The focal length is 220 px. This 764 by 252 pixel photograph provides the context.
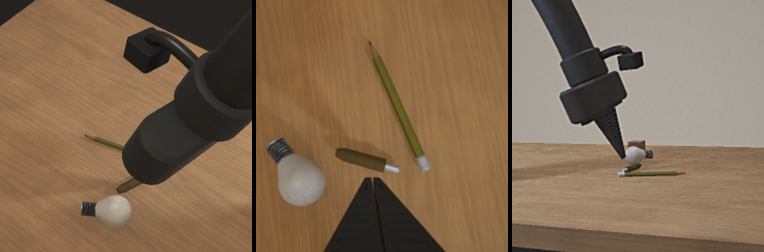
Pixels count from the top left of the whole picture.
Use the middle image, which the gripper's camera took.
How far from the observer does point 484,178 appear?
0.536ft

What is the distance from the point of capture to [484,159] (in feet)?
0.539

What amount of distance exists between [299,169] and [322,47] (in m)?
0.105

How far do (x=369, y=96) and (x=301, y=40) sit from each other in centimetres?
8.0

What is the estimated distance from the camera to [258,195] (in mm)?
181

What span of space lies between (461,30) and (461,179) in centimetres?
11.0

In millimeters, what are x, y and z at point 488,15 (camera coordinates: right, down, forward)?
(77, -81, 170)

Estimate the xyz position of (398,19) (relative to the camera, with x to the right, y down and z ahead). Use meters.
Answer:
(0.013, -0.086, 0.177)

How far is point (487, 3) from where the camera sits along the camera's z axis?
171 millimetres

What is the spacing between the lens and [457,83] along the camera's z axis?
169 mm

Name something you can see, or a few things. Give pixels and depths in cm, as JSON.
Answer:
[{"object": "bulb", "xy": [296, 174], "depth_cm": 14.4}, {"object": "pencil", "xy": [399, 110], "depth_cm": 16.5}, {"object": "plug", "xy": [365, 160], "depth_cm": 16.2}]

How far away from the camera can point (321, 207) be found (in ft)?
0.571

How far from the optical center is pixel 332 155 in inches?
6.92

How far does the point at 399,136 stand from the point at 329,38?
10.3 cm

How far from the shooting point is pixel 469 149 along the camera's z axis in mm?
166
